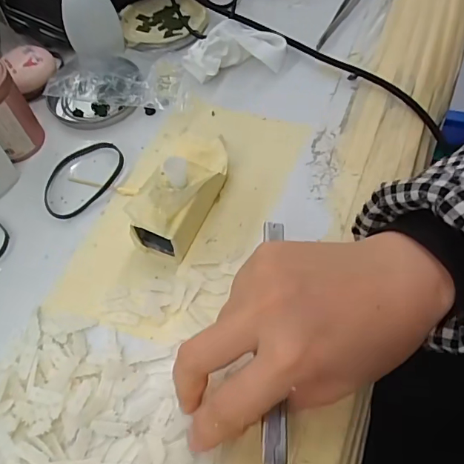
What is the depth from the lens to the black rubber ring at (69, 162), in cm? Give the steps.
Edge pixels: (48, 212), (115, 145)
True size across the line of sight ≈ 7.0 cm
Size in pixels = √((115 − 48)² + (212 − 145)²) = 95 px
Focal length ≈ 450 px
Distance from the camera = focal length × true size ÷ size in pixels = 450 × 7.0 ÷ 95 = 33.2 cm
